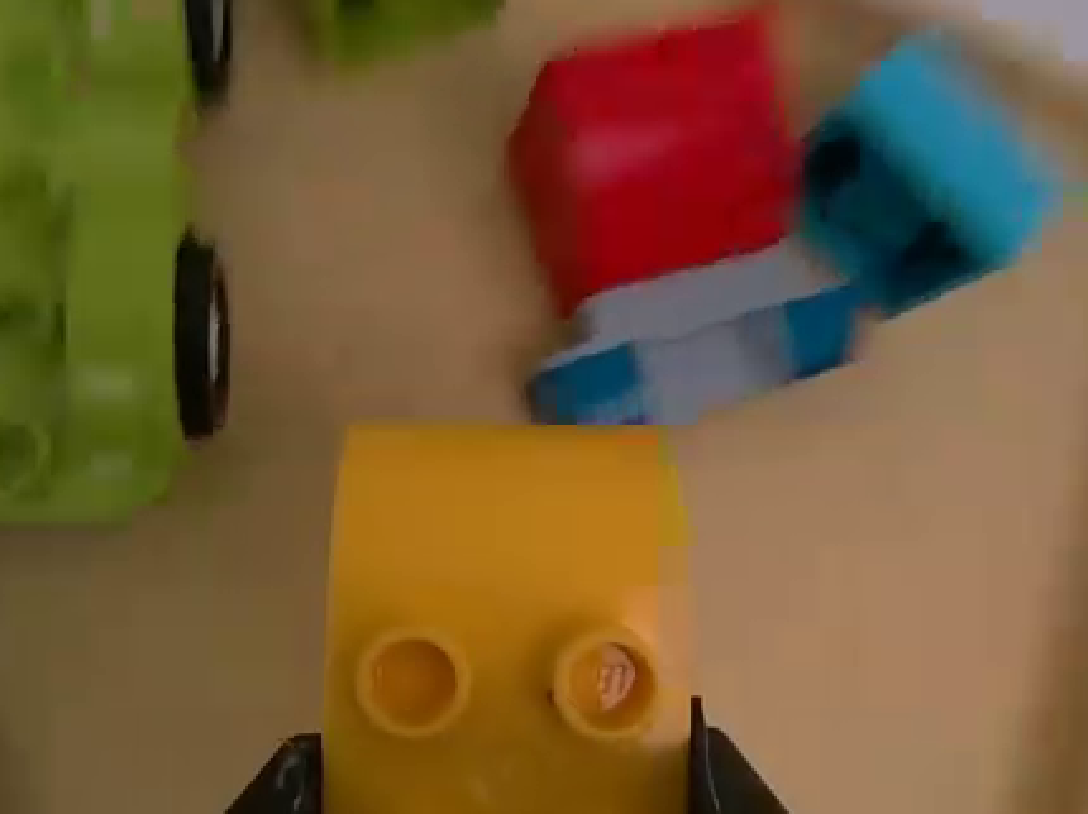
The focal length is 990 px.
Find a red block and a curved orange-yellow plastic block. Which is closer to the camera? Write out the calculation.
Red block: at (654, 147), depth ≈ 12.2 cm
Curved orange-yellow plastic block: at (509, 638), depth ≈ 8.5 cm
Comparison: 8.5 < 12.2
Closer to the camera: curved orange-yellow plastic block
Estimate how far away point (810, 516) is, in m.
0.142
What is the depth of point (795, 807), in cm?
13.6
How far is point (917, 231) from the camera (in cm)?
13.9
